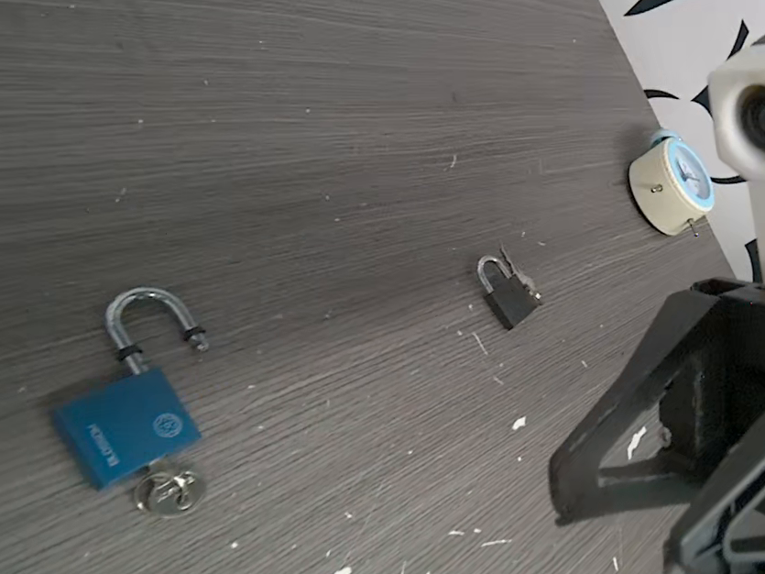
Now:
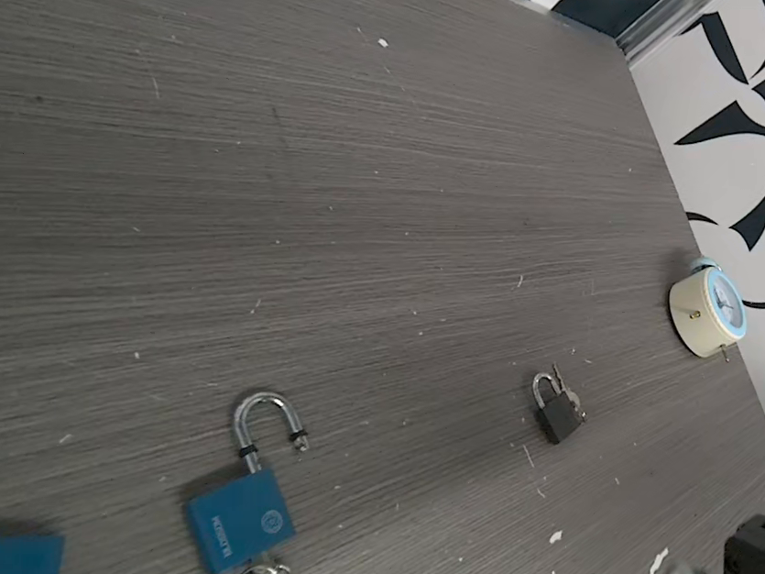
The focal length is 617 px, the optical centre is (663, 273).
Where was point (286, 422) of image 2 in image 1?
[176, 320]
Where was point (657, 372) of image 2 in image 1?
[621, 253]
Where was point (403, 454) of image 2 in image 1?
[330, 348]
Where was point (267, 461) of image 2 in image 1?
[157, 363]
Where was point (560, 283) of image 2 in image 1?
[502, 163]
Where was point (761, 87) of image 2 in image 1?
out of view
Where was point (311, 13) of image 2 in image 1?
out of view
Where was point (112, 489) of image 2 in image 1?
out of view
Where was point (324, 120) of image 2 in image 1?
out of view
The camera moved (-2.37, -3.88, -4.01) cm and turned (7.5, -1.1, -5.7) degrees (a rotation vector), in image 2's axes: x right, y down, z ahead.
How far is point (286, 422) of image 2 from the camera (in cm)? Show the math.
In image 1: (176, 320)
Lens distortion: small, but non-square pixels can throw off triangulation
Estimated depth ≈ 33.4 cm
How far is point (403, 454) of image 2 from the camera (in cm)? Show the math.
In image 1: (330, 348)
Lens distortion: small, but non-square pixels can throw off triangulation
Estimated depth ≈ 37.9 cm
